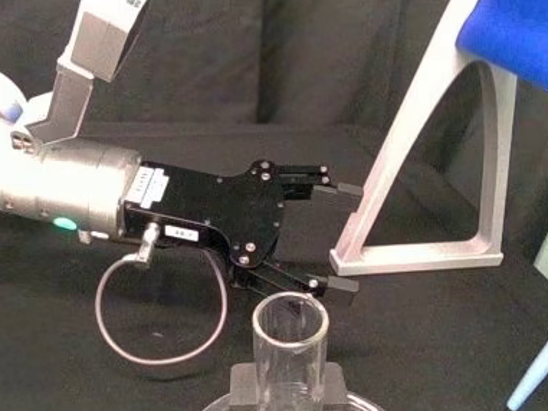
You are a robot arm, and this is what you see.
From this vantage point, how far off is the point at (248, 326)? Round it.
43 cm

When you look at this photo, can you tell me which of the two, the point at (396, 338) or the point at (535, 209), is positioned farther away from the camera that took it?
The point at (535, 209)

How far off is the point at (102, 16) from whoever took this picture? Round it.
24 cm

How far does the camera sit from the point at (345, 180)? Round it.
69 cm

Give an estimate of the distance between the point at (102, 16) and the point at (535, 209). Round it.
85 cm

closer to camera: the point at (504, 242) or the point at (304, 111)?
The point at (504, 242)

